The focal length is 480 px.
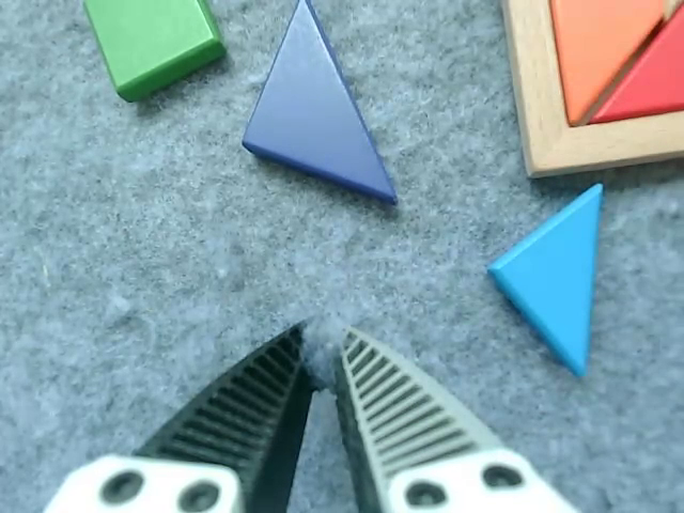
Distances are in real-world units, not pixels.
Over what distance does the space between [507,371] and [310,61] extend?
0.098 m

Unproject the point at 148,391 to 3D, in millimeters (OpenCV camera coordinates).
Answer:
(-56, 39, 141)

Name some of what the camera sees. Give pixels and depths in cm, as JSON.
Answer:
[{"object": "dark blue triangle", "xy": [316, 112], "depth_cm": 13.1}]

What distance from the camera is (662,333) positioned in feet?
0.395

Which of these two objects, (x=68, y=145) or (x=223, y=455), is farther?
(x=68, y=145)

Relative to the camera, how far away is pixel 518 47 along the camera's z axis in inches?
4.90

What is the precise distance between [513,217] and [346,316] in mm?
52

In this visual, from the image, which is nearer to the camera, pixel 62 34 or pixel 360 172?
pixel 360 172

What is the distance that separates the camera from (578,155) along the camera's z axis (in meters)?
0.119

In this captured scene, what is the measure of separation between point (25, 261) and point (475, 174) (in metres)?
0.139

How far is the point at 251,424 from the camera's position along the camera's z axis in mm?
93

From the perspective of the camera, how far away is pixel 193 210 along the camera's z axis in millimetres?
144

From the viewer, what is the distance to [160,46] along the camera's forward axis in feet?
0.463

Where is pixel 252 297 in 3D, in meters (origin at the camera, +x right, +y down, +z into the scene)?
(-0.026, 0.012, 0.138)

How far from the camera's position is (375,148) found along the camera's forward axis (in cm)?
12.9

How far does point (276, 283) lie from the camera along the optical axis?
0.138 m

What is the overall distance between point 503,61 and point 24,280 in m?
0.157

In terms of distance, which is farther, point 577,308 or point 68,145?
point 68,145
